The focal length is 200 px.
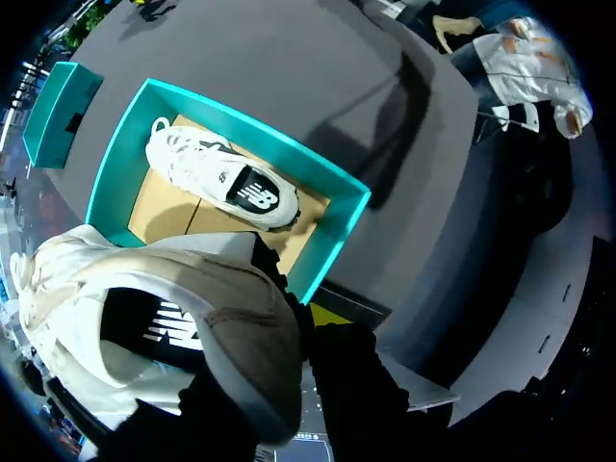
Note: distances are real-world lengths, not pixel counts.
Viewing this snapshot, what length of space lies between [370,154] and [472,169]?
352 mm

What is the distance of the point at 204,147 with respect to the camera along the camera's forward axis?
10.05 inches

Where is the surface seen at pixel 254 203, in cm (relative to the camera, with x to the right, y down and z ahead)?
(-7.2, -4.1, 30.6)

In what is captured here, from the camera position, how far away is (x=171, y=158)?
248 millimetres

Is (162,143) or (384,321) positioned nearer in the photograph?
(162,143)

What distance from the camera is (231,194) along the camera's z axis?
297 mm

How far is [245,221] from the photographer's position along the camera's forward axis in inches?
14.03

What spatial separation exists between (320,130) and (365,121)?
10.0 centimetres

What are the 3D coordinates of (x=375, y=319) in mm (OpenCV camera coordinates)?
(178, 212, 433)

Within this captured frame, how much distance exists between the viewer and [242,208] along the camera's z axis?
0.299 meters

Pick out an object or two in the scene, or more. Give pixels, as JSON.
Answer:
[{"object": "lifted shoe", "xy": [163, 318]}]

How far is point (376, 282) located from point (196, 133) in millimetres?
452

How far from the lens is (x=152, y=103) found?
0.216 metres

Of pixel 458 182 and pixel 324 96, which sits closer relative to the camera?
pixel 324 96

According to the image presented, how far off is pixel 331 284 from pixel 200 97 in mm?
395

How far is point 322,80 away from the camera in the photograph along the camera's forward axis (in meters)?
0.336

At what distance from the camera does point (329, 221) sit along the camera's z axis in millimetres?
315

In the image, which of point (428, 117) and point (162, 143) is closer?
point (162, 143)
